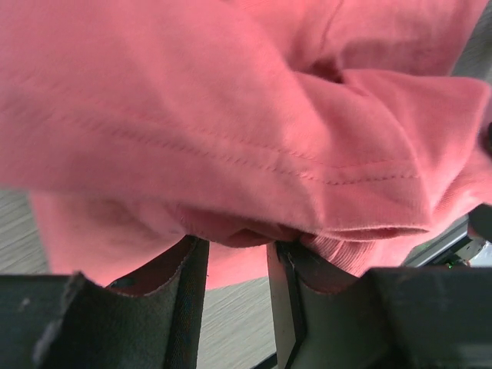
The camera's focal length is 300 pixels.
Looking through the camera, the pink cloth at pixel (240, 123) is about 3.6 inches away.
